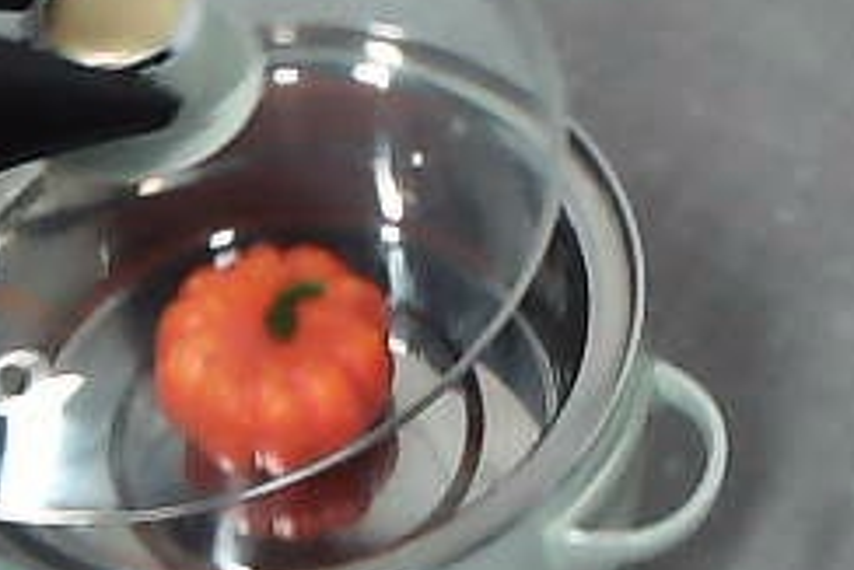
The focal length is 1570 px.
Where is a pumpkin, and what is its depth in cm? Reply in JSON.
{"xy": [271, 358], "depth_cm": 51.7}
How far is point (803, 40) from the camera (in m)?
0.767
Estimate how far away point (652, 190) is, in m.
0.704
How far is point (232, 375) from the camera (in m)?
0.514
